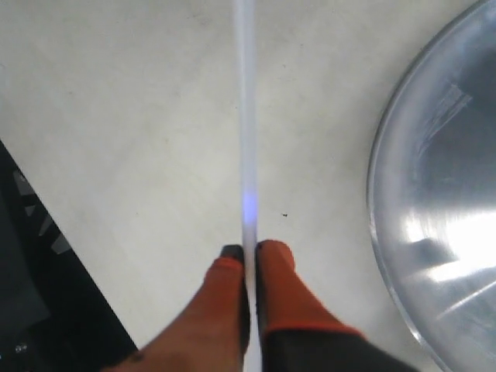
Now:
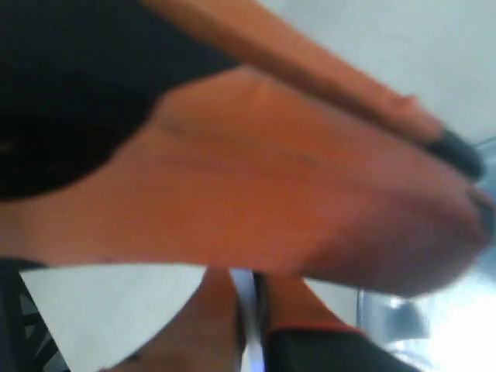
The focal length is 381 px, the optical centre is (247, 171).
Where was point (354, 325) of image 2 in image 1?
[370, 199]
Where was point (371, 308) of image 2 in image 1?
[391, 181]
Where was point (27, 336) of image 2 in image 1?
[28, 215]
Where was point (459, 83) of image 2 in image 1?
out of view
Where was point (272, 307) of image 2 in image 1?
on the gripper
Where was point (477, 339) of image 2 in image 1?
out of view
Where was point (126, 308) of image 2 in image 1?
[126, 185]
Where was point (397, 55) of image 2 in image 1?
out of view
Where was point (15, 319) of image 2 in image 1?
[14, 197]
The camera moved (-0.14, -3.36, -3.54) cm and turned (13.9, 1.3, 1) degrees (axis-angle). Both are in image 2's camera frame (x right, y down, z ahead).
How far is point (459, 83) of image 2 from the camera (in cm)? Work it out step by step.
Same point in image 1: out of view, so can't triangulate
Depth: about 30.3 cm
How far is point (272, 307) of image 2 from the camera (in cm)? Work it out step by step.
Same point in image 1: it moves with the camera, so can't triangulate
Depth: about 8.0 cm
